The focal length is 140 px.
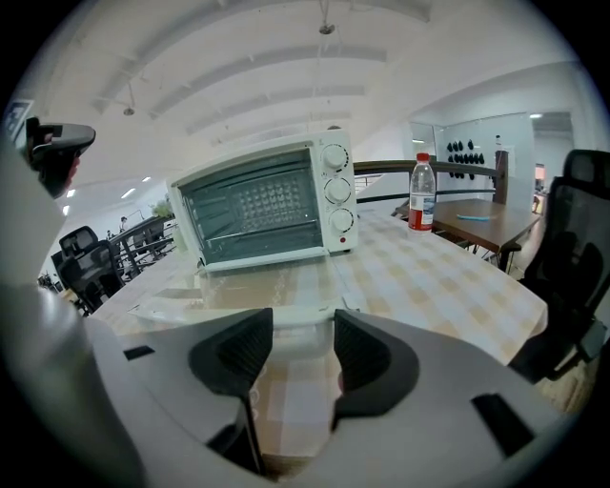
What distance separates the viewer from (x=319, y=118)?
4.17 m

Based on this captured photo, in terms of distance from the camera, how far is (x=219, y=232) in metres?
0.42

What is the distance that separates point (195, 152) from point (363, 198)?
573.1 cm

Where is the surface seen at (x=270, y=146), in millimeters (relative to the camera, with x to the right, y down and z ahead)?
(-68, -177, 236)

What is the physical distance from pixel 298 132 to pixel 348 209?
626.2cm

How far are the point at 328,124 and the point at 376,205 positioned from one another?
4377mm

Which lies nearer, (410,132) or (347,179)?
(347,179)

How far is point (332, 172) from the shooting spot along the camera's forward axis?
0.837ft

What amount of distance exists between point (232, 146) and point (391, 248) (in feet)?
21.16

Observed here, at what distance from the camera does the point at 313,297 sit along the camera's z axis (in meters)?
0.22

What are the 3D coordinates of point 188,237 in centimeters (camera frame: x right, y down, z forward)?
(-30.1, -0.9, 30.6)

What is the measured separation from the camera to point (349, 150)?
0.796 feet

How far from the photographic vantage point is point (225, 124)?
3.41 metres

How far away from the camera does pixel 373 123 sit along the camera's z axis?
130.21 inches

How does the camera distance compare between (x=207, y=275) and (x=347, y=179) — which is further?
(x=207, y=275)

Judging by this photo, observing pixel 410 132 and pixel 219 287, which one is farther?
pixel 410 132

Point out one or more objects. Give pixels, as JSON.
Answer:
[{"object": "handle", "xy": [303, 315]}]

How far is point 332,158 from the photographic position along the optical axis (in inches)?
9.48
